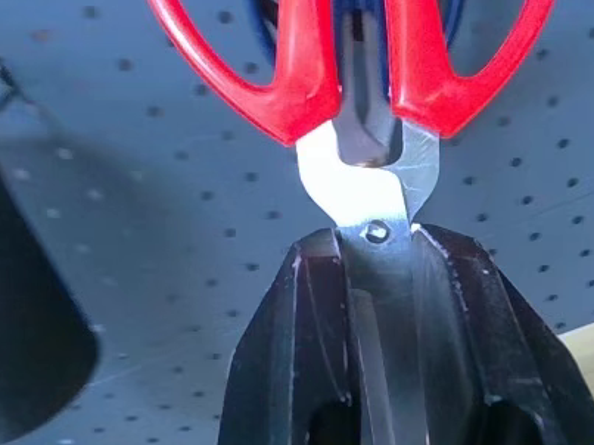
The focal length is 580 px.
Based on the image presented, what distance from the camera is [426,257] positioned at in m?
0.091

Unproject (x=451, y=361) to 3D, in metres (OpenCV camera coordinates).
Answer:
(0.020, 0.018, 0.074)

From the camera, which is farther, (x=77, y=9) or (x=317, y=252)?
(x=77, y=9)

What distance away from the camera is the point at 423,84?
0.092 metres

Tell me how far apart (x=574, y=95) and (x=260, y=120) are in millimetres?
218

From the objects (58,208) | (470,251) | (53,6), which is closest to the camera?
(470,251)

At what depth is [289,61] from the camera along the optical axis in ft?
0.301

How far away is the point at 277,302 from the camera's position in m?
0.078

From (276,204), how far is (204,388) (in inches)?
5.71

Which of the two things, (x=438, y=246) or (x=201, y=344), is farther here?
(x=201, y=344)

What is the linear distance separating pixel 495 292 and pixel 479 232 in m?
0.240

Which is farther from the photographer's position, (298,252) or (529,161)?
(529,161)

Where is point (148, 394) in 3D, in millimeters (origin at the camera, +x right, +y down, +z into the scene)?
(-92, 106, 370)

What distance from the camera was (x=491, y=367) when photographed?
6.7 cm

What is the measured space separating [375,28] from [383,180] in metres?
0.026

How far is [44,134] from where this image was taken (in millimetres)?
264

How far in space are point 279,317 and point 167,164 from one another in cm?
20.9

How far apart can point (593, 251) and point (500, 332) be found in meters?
0.281

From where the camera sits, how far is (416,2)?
0.293 feet

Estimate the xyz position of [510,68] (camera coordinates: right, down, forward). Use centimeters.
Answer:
(3.8, -2.7, 9.9)

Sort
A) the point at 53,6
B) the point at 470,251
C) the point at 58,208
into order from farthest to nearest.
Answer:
the point at 58,208
the point at 53,6
the point at 470,251

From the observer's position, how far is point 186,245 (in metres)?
0.300

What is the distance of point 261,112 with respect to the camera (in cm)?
9.5
